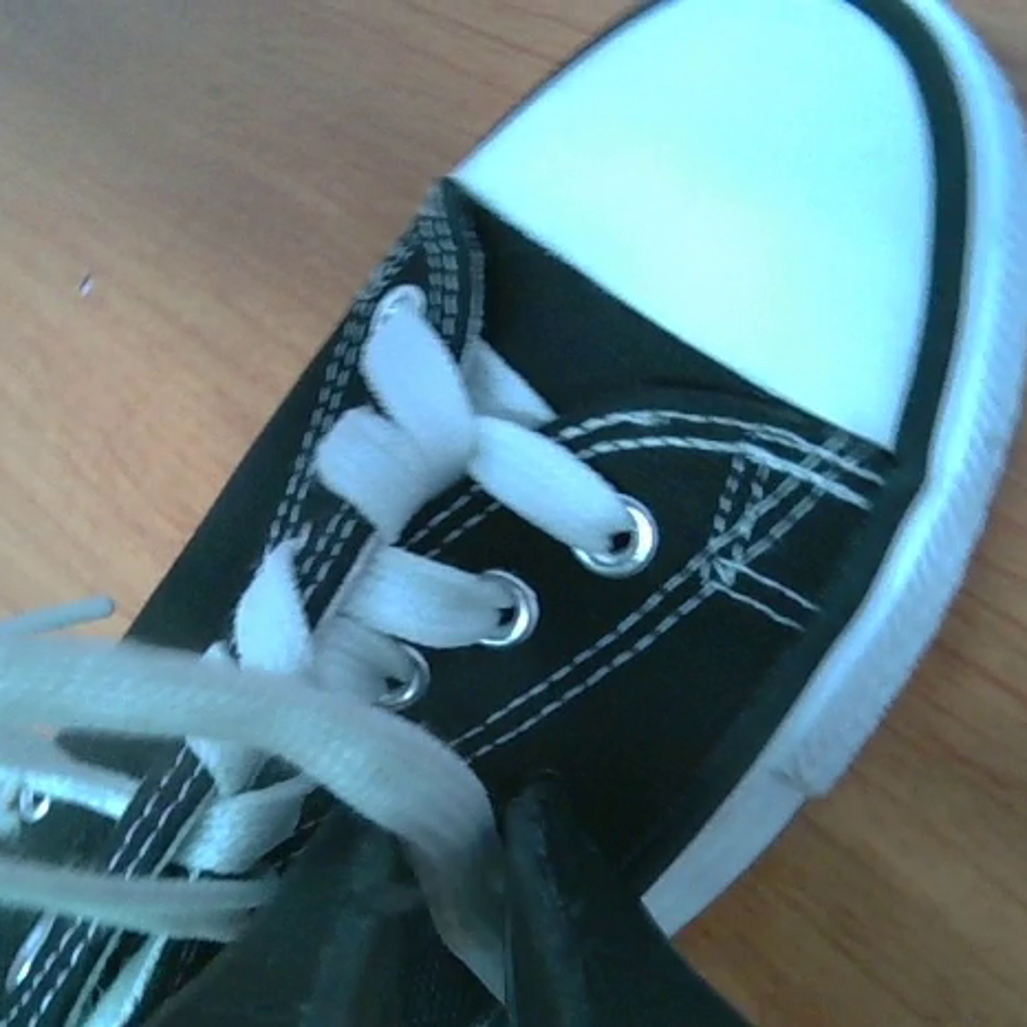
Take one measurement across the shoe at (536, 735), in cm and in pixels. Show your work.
Actual span ~ 8.7 cm
Edge pixels: (302, 380), (666, 932)
Apparent span = sqrt((666 - 302)**2 + (932 - 380)**2) = 661 px
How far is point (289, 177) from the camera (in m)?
0.183
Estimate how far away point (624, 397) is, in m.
0.096
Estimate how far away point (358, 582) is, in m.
0.097
